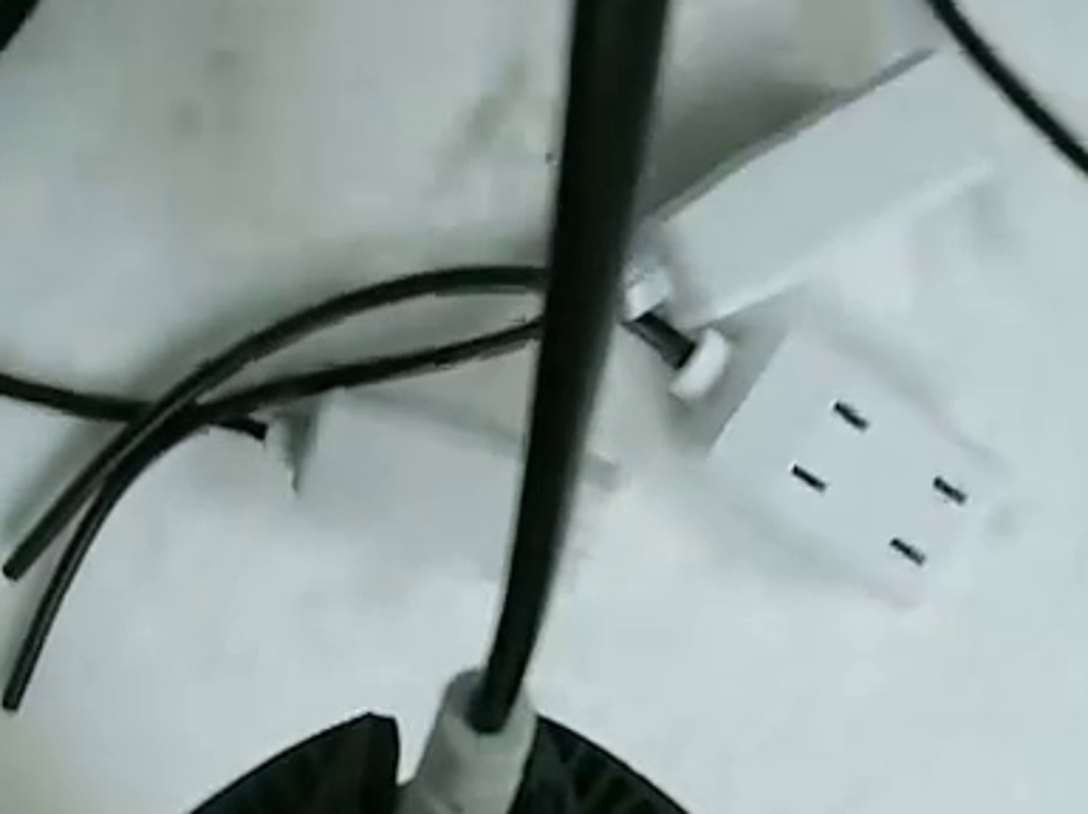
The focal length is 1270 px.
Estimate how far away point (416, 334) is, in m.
0.214
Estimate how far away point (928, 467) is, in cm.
21.7
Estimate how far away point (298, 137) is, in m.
0.203
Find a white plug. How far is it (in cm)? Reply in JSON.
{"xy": [849, 467], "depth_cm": 21.3}
